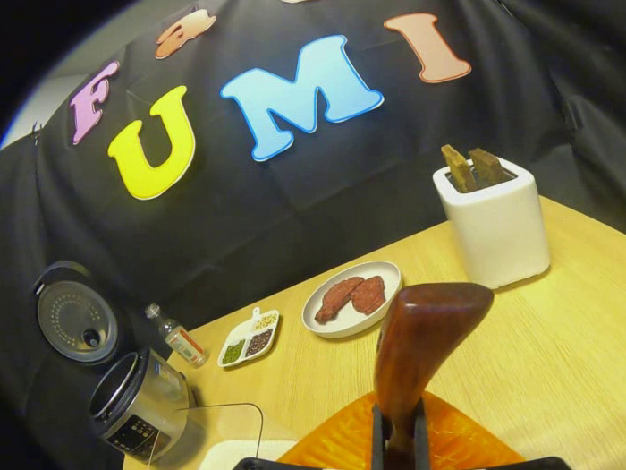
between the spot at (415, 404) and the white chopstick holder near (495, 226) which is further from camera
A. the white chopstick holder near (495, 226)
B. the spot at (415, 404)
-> A. the white chopstick holder near (495, 226)
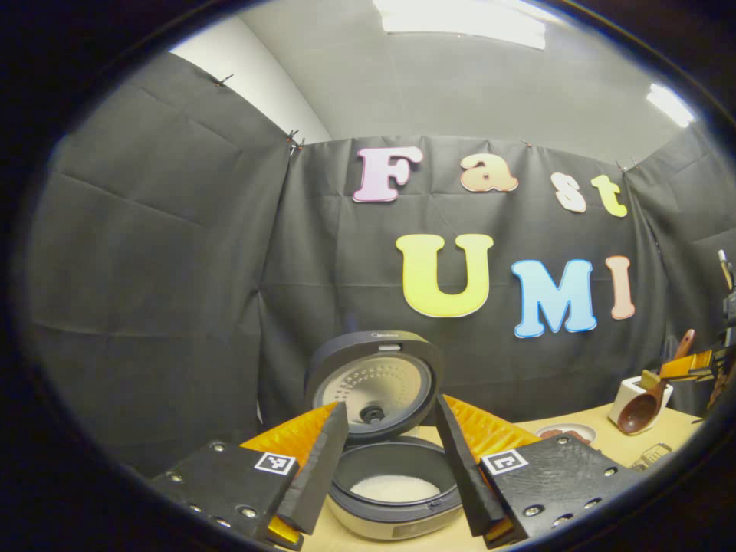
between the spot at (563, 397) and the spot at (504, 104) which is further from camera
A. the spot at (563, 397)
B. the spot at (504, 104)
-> B. the spot at (504, 104)
